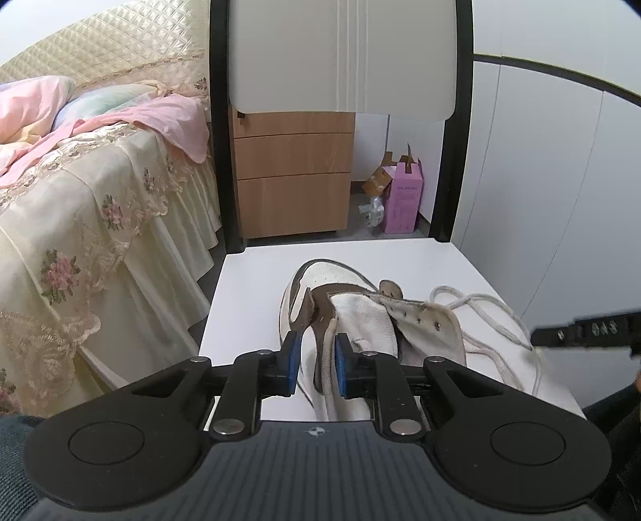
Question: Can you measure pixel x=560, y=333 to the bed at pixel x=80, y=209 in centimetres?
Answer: Roughly 51 cm in a straight line.

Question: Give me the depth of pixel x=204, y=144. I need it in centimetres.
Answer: 91 cm from the camera.

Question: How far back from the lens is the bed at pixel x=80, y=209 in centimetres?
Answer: Estimated at 27 cm.

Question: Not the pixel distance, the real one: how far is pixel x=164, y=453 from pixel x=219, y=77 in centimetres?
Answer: Just about 36 cm.

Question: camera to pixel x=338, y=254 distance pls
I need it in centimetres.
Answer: Estimated at 40 cm.

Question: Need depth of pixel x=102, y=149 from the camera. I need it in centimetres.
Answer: Roughly 36 cm from the viewpoint.

